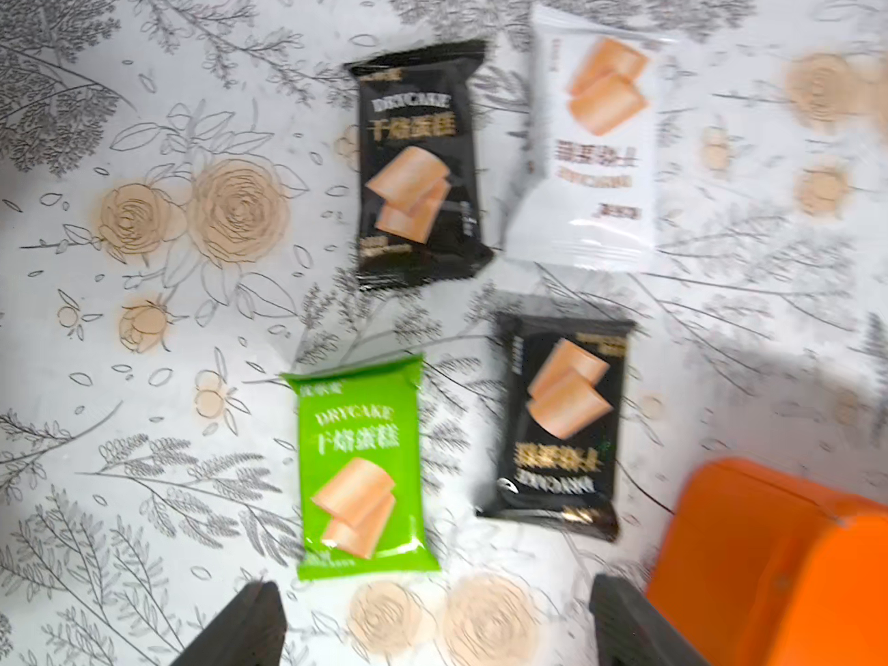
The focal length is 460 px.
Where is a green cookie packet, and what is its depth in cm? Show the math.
Position in the image: (358, 408)
Edges: (300, 473), (419, 463)
Apparent size = √((419 - 300)² + (473 - 463)²) = 119 px
Physical size ≈ 4.4 cm
Distance = focal length × physical size / apparent size = 460 × 4.4 / 119 = 17.0 cm
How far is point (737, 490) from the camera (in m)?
0.160
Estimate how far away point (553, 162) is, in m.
0.169
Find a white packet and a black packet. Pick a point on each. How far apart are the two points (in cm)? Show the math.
White packet: at (581, 223), depth ≈ 17.2 cm
Black packet: at (413, 86), depth ≈ 16.9 cm
Difference in the image plane ≈ 7.7 cm
Depth difference = 17.2 - 16.9 = 0.3 cm
Straight-line distance = √(difference in the image plane² + depth difference²) = √(7.7² + 0.3²) = 7.7 cm
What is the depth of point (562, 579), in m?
0.182
